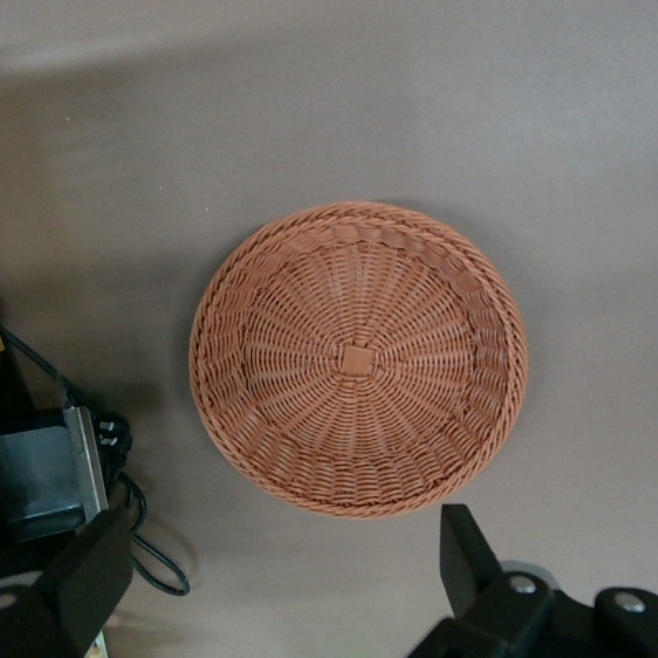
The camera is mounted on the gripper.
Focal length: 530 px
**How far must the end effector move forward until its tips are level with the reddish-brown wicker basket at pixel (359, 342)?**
Approx. 33.2 cm.

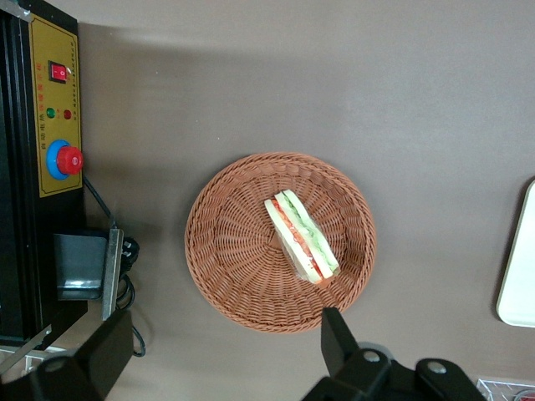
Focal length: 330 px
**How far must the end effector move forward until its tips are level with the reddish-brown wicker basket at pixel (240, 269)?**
Approx. 36.9 cm.

